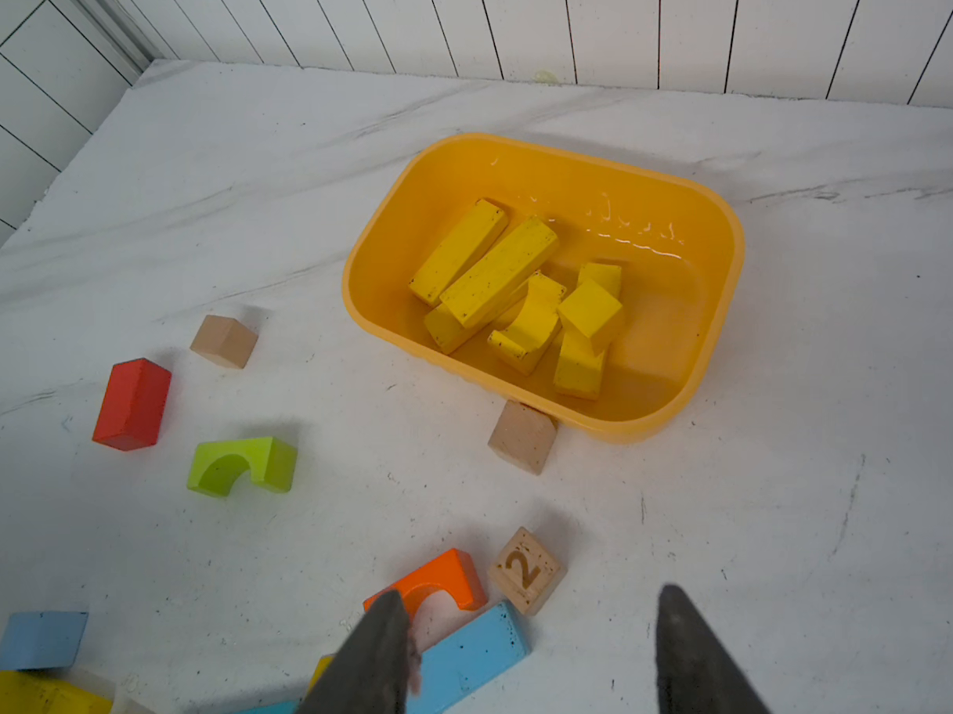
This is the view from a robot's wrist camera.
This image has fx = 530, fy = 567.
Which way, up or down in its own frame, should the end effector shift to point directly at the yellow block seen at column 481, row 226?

Shift down.

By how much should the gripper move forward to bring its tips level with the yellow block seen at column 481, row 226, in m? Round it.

Something like 0.34 metres.

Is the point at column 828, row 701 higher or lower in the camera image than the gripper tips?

In the camera image, the point at column 828, row 701 appears lower than the gripper tips.

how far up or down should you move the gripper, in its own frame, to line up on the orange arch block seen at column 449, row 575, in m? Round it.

It's 0.16 metres down.

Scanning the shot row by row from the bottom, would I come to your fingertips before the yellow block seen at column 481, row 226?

Yes.

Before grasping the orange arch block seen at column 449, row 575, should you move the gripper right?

No

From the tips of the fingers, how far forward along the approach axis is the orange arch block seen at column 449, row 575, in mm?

Roughly 140 millimetres ahead of the tips.

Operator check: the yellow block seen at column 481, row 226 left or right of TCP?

Left for the yellow block seen at column 481, row 226.

